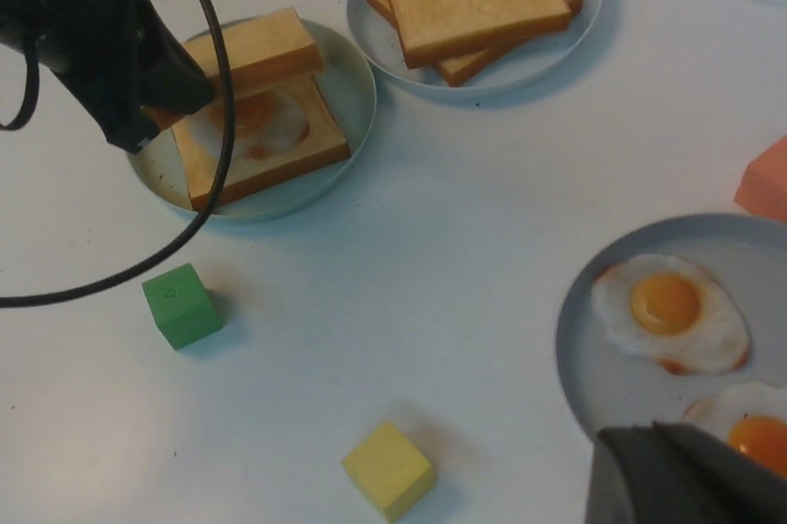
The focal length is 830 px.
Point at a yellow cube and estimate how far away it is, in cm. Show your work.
Location: (388, 467)
Edge pixels: (362, 442), (417, 501)
Apparent size = sqrt((417 - 362)^2 + (501 - 442)^2) = 81 px
True size: about 4.3 cm
Distance from the camera = focal length * true size / apparent size = 830 * 4.3 / 81 = 44.1 cm
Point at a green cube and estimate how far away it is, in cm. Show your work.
Location: (186, 314)
Edge pixels: (164, 273), (197, 339)
Apparent size = sqrt((197 - 164)^2 + (339 - 273)^2) = 74 px
True size: about 4.7 cm
Distance from the camera = focal length * true size / apparent size = 830 * 4.7 / 74 = 52.7 cm
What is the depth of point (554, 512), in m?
0.443
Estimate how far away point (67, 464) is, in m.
0.510
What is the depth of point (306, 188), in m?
0.572
